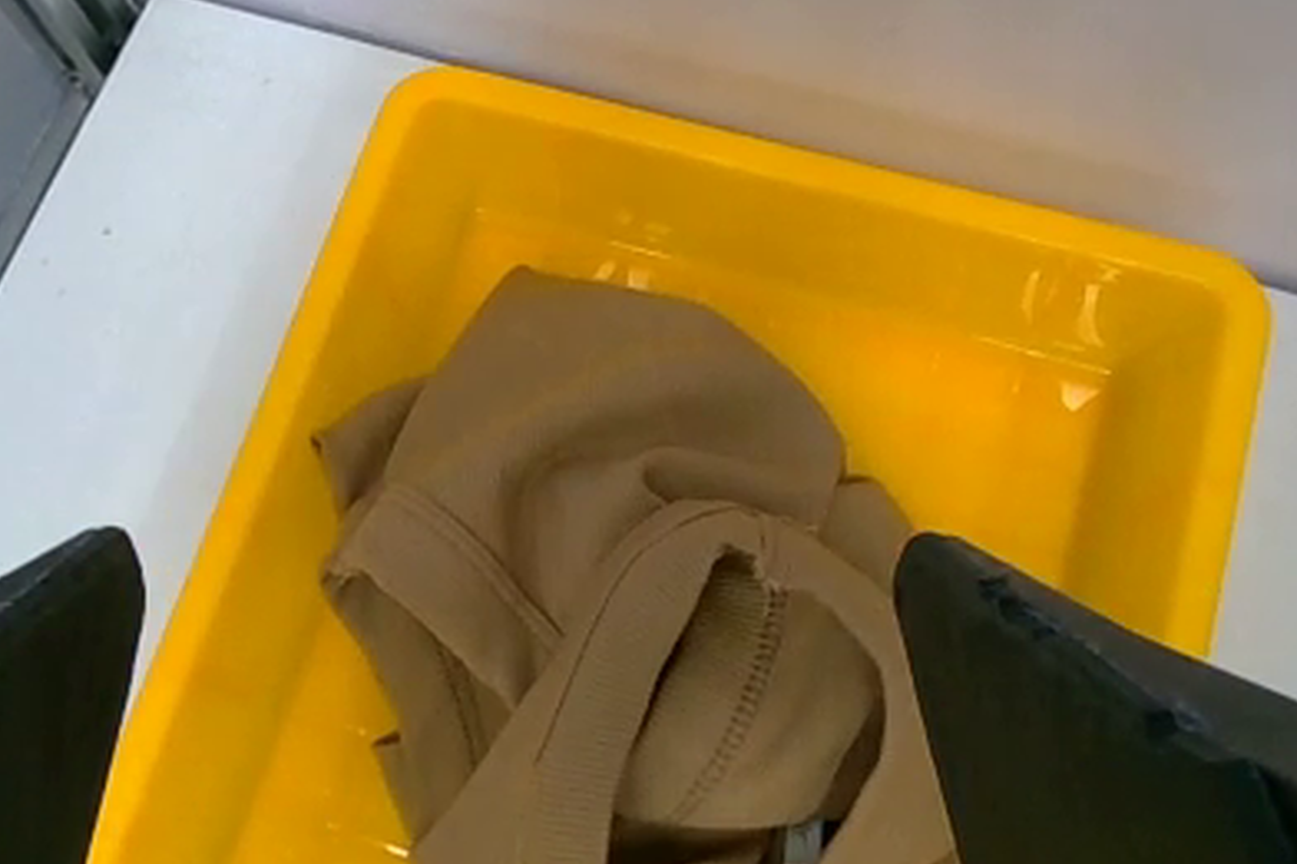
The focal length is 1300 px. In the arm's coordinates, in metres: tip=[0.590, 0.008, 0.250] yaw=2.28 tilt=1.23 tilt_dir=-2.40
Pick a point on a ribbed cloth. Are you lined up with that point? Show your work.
Ribbed cloth: pixel (613, 571)
Going straight down, the gripper lands at: (592, 724)
Error right in the picture ≈ 0.005 m
Error up in the picture ≈ 0.034 m
Picture right, in the arm's axes = (cos(yaw), sin(yaw)) = (cos(2.28), sin(2.28)) = (-0.651, 0.759)
Picture up, in the arm's axes = (-sin(yaw), cos(yaw)) = (-0.759, -0.651)
Move = error right × picture right + error up × picture up = 0.005 × (-0.651, 0.759) + 0.034 × (-0.759, -0.651) = (-0.029, -0.018) m
New position = tip + move = (0.590, 0.008) + (-0.029, -0.018) = (0.561, -0.010) m
Distance to move = √((-0.029)² + (-0.018)²) = 0.034 m
Lined up (within 0.02 m)? 0.034 ≥ 0.02, so no
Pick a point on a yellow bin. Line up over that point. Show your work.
Yellow bin: pixel (1040, 372)
Going straight down, the gripper lands at: (592, 724)
Error right in the picture ≈ 0.129 m
Error up in the picture ≈ 0.109 m
Picture right, in the arm's axes = (cos(yaw), sin(yaw)) = (cos(2.28), sin(2.28)) = (-0.651, 0.759)
Picture up, in the arm's axes = (-sin(yaw), cos(yaw)) = (-0.759, -0.651)
Move = error right × picture right + error up × picture up = 0.129 × (-0.651, 0.759) + 0.109 × (-0.759, -0.651) = (-0.167, 0.027) m
New position = tip + move = (0.590, 0.008) + (-0.167, 0.027) = (0.423, 0.035) m
Distance to move = √((-0.167)² + 0.027²) = 0.169 m
Lined up before moving (within 0.02 m)? 0.169 ≥ 0.02, so no
